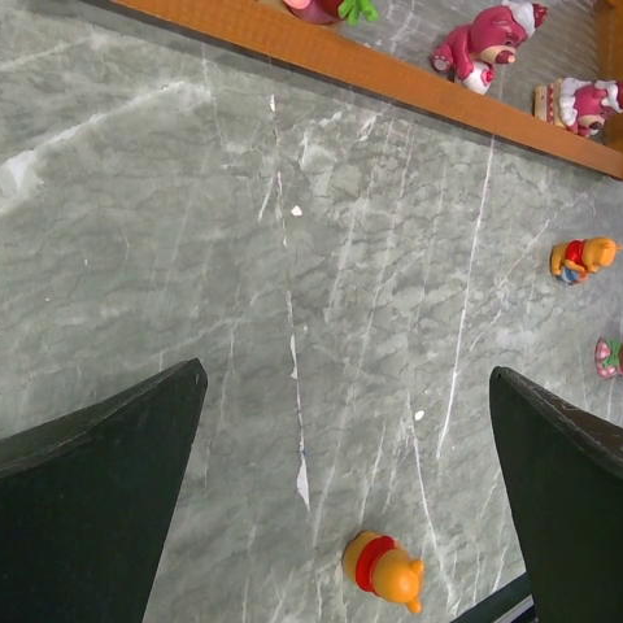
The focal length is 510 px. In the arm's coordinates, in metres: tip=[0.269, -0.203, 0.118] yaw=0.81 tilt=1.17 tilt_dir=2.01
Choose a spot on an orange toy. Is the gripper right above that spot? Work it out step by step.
Orange toy: at (379, 565)
Going straight down, the gripper lands at: (200, 379)
Offset right in the picture ≈ 0.086 m
Offset up in the picture ≈ -0.088 m
Picture right, in the arm's axes = (cos(yaw), sin(yaw)) = (cos(0.81), sin(0.81)) = (0.689, 0.724)
Picture up, in the arm's axes = (-sin(yaw), cos(yaw)) = (-0.724, 0.689)
Move = offset right · picture right + offset up · picture up = 0.086 · (0.689, 0.724) + (-0.088) · (-0.724, 0.689) = (0.123, 0.002) m
New position = tip + move = (0.269, -0.203) + (0.123, 0.002) = (0.392, -0.201) m
Length of the move = √(0.123² + 0.002²) = 0.123 m
Lined up (within 0.02 m)? 0.123 ≥ 0.02, so no
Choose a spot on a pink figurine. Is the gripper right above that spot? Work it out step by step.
Pink figurine: at (483, 44)
Going straight down, the gripper lands at: (200, 379)
Offset right in the picture ≈ 0.145 m
Offset up in the picture ≈ 0.210 m
Picture right, in the arm's axes = (cos(yaw), sin(yaw)) = (cos(0.81), sin(0.81)) = (0.689, 0.724)
Picture up, in the arm's axes = (-sin(yaw), cos(yaw)) = (-0.724, 0.689)
Move = offset right · picture right + offset up · picture up = 0.145 · (0.689, 0.724) + 0.210 · (-0.724, 0.689) = (-0.052, 0.250) m
New position = tip + move = (0.269, -0.203) + (-0.052, 0.250) = (0.217, 0.047) m
Length of the move = √((-0.052)² + 0.250²) = 0.255 m
Lined up (within 0.02 m)? 0.255 ≥ 0.02, so no
